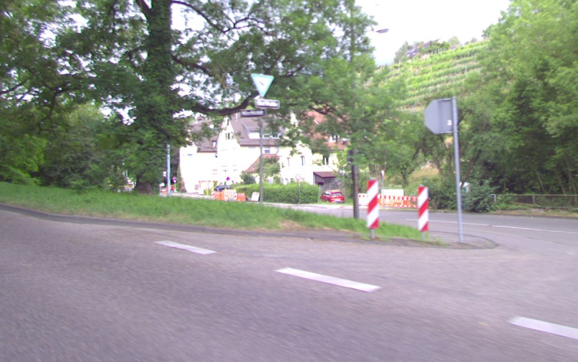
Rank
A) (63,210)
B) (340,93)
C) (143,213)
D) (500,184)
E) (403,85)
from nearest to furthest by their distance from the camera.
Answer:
1. (143,213)
2. (63,210)
3. (340,93)
4. (403,85)
5. (500,184)

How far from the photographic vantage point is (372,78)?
14201 millimetres

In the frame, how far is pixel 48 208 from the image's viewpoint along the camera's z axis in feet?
40.0

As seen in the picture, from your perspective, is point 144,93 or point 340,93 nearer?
point 340,93

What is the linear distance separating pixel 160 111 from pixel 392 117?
280 inches

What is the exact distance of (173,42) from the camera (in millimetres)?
15230

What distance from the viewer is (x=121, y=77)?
13.5 metres

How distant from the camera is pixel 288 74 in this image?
1700 cm

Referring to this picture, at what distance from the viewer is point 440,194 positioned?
94.0ft

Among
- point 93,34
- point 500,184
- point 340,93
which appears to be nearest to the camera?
point 340,93

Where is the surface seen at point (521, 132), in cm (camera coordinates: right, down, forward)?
(1404, -282, 2803)

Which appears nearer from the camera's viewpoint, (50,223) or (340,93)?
(50,223)

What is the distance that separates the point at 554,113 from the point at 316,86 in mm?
15859

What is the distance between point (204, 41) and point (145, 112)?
4.62 m

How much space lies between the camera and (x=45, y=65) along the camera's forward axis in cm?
1546

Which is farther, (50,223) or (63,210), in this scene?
(63,210)

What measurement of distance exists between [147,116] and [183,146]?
5.28 m

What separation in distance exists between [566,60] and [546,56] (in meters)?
1.27

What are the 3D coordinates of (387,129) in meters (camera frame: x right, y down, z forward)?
(3.13, -1.58, 15.24)

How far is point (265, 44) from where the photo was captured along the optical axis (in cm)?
1594

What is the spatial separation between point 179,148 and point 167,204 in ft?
35.4

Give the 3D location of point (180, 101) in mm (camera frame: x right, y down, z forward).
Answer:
(-3360, -2429, 15624)

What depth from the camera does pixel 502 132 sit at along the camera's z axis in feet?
87.5
